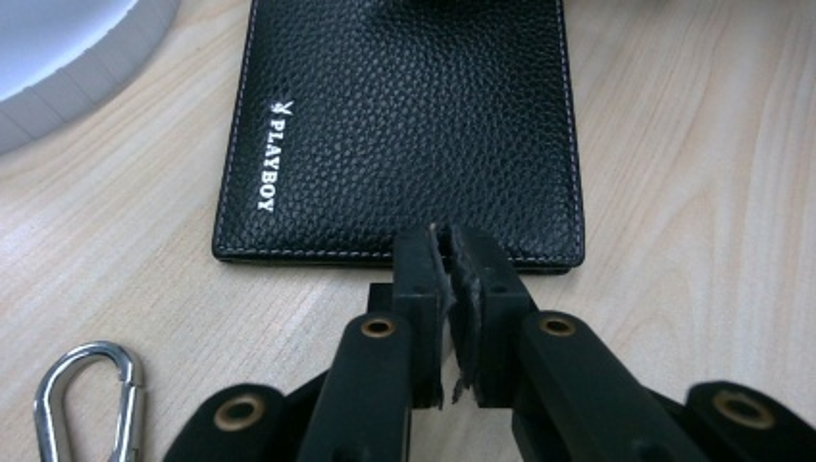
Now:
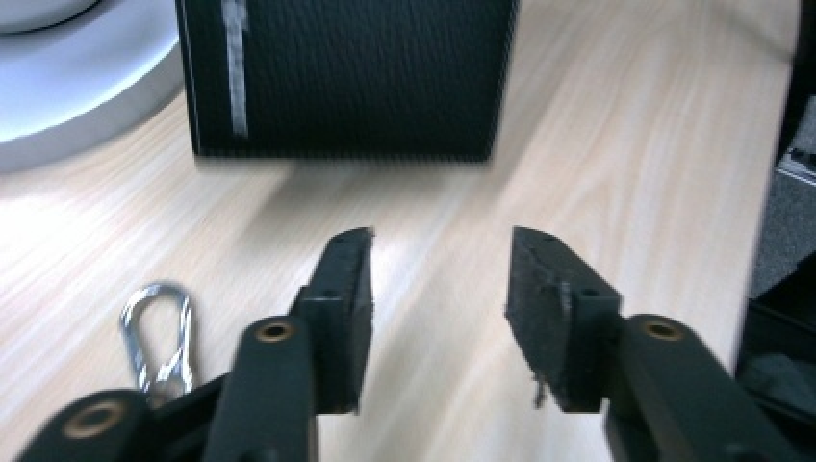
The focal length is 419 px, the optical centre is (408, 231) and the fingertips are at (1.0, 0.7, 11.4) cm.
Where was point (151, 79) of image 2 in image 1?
[99, 52]
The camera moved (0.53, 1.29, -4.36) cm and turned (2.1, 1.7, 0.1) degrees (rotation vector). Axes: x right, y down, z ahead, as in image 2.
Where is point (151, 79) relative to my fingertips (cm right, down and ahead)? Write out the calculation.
Match in image 1: (99, 52)
Lens distortion: small
Corrected for the turn = (99, 52) rotated by (-2.1, -1.7, -0.1) degrees = (84, 67)
Disparity in x = 84 - 151 = -67 px
Pixels from centre = 84 - 408 = -324 px
Depth = (focal length · move right - pixels from centre · move ahead) / disparity = (419 · 0.53 - (-324) · (-4.36)) / (-67) = (222.07 - 1412.64) / (-67) = -1190.57 / (-67) = 17.8 cm
Right of the camera = (x - centre x) · depth / focal length = (151 - 408) · 17.8 / 419 = -10.9 cm
Down from the camera = (y - centre y) · depth / focal length = (79 - 231) · 17.8 / 419 = -6.5 cm
Offset = (right, down, depth) - fingertips = (-10.9, -6.5, 17.8) - (1.0, 0.7, 11.4) = (-11.9, -7.2, 6.4) cm
If I closed now, would that point be between the fingertips? no
